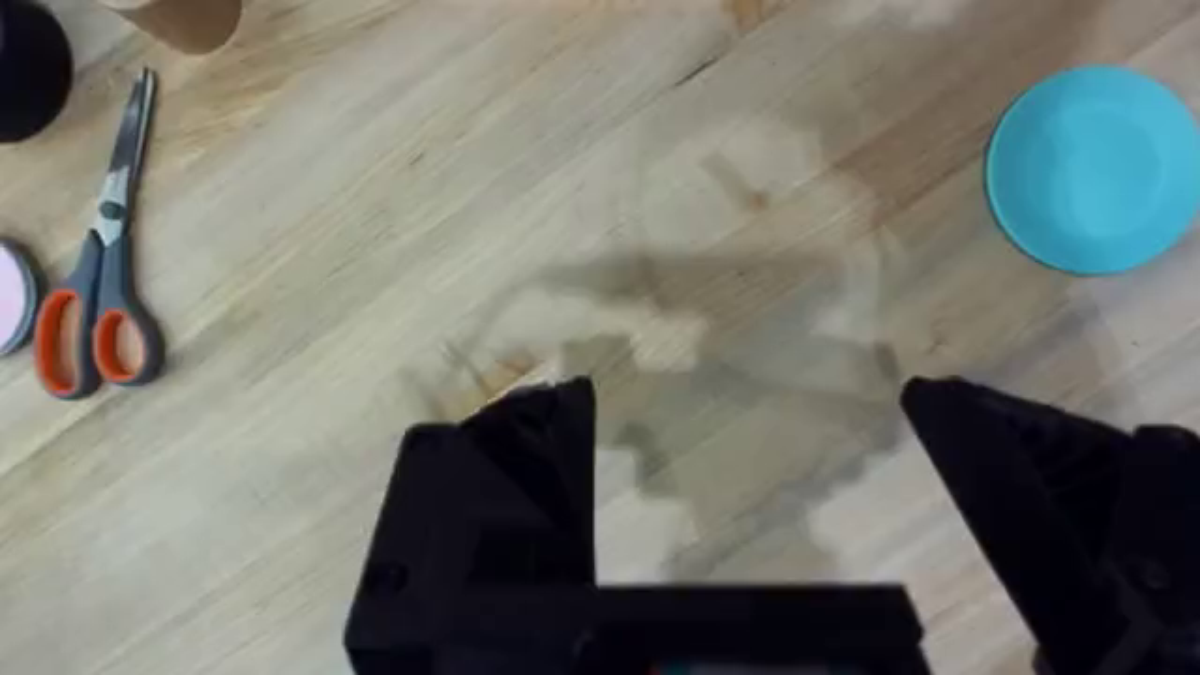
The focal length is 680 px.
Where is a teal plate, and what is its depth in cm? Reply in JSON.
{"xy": [1094, 167], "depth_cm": 38.0}
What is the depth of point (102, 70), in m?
0.434
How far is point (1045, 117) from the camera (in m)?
0.382
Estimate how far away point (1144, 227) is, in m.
0.377
